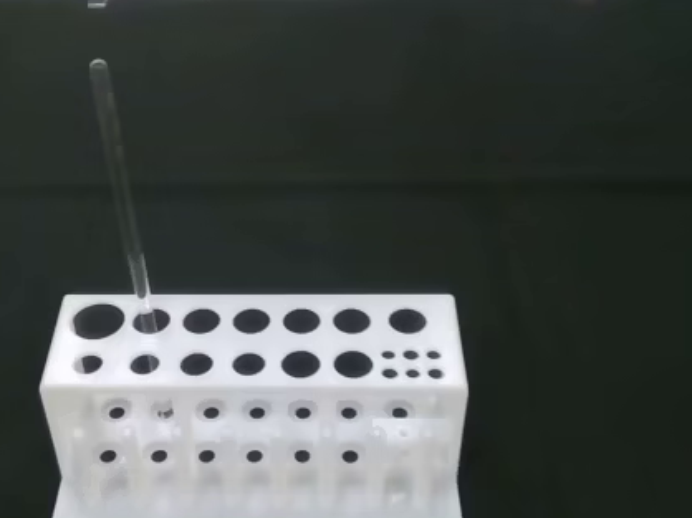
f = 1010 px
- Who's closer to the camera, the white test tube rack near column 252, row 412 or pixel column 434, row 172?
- Pretty sure it's the white test tube rack near column 252, row 412.
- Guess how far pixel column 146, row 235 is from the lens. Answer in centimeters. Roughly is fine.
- I'd say 76 centimeters.
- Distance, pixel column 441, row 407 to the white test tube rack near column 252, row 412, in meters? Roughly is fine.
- That's roughly 0.10 meters.
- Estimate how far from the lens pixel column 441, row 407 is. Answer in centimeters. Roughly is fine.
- Somewhere near 55 centimeters.
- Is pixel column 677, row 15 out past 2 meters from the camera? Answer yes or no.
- no
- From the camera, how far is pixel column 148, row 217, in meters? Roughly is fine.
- Around 0.77 meters.
